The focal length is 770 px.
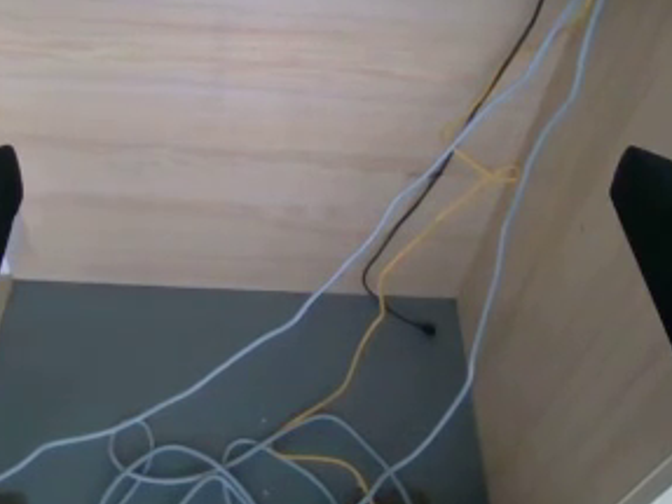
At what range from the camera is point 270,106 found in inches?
39.57

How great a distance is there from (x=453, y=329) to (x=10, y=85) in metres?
0.776

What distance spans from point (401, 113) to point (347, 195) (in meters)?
0.168

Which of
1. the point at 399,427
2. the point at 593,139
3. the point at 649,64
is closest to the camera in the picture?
the point at 649,64

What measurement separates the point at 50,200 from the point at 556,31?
0.729 metres

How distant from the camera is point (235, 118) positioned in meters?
1.018

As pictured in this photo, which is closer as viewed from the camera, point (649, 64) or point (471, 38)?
point (649, 64)

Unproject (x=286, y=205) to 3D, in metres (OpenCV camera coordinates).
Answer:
(-0.073, -0.070, 1.153)

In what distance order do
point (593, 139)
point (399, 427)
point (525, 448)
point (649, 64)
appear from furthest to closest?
point (399, 427)
point (525, 448)
point (593, 139)
point (649, 64)

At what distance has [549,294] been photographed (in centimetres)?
99.3

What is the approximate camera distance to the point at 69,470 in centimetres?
111.4

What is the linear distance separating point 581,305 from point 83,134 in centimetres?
66.0

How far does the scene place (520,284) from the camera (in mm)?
1075

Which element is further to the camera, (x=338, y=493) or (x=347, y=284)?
(x=347, y=284)

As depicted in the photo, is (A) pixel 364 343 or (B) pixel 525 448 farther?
(A) pixel 364 343

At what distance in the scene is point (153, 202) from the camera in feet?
3.736

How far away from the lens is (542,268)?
100.9cm

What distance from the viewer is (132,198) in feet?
3.714

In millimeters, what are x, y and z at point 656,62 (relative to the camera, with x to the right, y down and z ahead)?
(303, -182, 768)

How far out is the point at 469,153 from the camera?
3.536ft

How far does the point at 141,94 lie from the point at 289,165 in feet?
0.745

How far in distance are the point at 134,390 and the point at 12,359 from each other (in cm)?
19.7

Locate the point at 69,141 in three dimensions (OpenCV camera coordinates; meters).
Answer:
(-0.364, -0.150, 1.041)
